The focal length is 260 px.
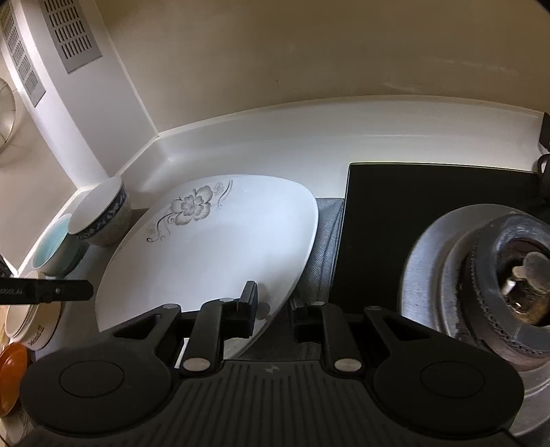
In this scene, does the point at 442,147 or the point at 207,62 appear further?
the point at 207,62

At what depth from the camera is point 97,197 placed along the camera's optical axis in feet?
1.105

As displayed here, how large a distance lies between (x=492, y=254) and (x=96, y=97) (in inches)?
20.88

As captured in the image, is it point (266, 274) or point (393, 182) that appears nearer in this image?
point (266, 274)

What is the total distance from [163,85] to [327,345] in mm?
458

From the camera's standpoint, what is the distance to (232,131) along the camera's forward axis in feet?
1.286

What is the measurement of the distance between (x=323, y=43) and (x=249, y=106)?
15.3cm

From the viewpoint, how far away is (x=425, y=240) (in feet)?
0.614

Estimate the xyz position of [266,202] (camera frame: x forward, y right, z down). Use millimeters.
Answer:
(217, -7, -22)

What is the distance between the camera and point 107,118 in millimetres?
338

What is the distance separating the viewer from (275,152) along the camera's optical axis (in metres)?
0.362

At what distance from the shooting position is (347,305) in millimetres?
174

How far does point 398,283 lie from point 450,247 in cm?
5.6

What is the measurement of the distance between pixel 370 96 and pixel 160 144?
38.5cm

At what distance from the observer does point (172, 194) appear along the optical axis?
279 millimetres

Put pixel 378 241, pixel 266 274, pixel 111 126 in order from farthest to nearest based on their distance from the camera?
pixel 111 126 → pixel 378 241 → pixel 266 274

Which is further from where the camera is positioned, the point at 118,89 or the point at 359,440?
the point at 118,89

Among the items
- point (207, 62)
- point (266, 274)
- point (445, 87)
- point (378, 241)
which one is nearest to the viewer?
point (266, 274)

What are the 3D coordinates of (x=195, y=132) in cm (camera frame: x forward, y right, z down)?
(41.2, -14.0, -16.7)

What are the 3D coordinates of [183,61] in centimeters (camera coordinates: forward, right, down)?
(32.1, -14.4, -26.1)

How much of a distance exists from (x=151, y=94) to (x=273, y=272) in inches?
16.22

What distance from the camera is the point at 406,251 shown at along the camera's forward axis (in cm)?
18.9

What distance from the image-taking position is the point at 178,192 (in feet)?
0.904
